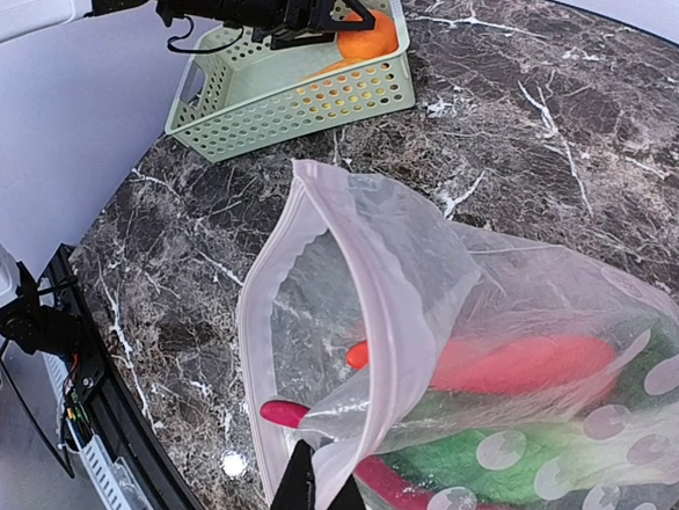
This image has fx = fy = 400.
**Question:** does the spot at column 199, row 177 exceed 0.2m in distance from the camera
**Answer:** yes

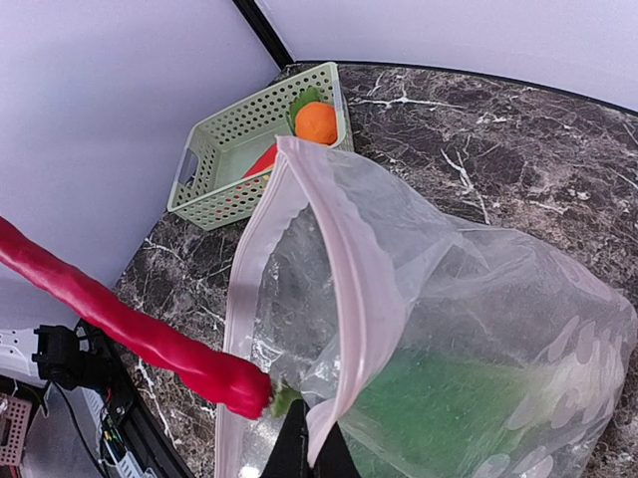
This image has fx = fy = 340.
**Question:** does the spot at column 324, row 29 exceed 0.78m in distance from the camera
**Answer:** no

